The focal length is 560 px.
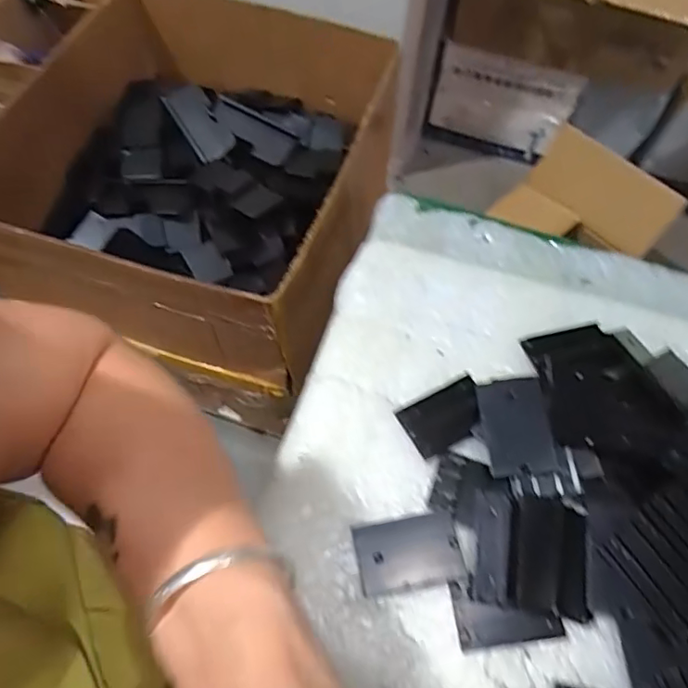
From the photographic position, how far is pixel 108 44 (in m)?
1.09

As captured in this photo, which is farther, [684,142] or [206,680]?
[684,142]

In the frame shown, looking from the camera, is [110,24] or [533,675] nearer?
[533,675]

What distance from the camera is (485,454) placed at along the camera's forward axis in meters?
0.33

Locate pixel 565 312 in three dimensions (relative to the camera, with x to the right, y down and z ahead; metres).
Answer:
(0.147, -0.021, 0.370)

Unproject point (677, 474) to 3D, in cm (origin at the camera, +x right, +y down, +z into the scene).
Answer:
(18.1, 7.1, 30.3)

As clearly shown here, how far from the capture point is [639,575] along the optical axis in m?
0.29

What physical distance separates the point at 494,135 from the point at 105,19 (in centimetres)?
93.5

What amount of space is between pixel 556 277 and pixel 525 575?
201 mm

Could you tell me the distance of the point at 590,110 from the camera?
1.33 metres

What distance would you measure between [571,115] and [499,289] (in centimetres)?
117.6

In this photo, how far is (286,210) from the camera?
3.213 feet

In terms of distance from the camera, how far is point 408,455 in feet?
1.07

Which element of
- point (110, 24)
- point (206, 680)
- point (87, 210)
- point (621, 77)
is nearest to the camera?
point (206, 680)

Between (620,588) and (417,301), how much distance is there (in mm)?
201

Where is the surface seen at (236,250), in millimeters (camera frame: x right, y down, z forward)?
(-185, -161, 963)

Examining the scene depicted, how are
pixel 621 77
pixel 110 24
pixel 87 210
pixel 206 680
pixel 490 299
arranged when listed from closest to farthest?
pixel 206 680 < pixel 490 299 < pixel 87 210 < pixel 110 24 < pixel 621 77

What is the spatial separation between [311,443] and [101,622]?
18.1cm

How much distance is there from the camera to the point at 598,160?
112.2cm

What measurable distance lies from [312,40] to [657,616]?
3.160 feet

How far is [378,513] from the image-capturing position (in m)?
0.31

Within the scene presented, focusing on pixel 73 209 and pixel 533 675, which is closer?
pixel 533 675

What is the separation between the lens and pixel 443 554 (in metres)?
0.30
